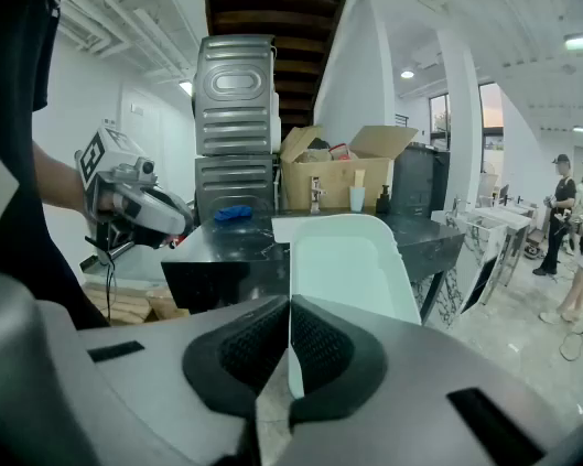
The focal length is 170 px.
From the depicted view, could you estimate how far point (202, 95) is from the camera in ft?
2.379

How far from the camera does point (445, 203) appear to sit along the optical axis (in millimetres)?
1251

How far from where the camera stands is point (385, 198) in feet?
2.440

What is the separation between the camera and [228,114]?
804 millimetres

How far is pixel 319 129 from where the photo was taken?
71.7cm

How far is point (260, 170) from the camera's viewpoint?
38.14 inches

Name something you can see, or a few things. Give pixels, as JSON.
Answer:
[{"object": "dish", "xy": [351, 262]}]

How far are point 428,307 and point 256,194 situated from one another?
44.35 inches

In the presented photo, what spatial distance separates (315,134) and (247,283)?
70.7 cm

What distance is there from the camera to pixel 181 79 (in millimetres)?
1590

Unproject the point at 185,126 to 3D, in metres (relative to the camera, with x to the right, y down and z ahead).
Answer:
(-2.219, -2.157, 2.696)

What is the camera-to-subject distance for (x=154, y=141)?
78.87 inches

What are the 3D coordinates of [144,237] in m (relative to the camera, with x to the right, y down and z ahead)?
(-0.217, 0.012, 0.202)

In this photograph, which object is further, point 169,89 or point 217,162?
point 169,89

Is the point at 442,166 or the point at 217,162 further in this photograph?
the point at 442,166

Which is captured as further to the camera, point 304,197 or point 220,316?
point 304,197

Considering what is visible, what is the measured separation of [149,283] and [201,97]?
4.557ft

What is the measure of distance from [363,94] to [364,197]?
3.307ft
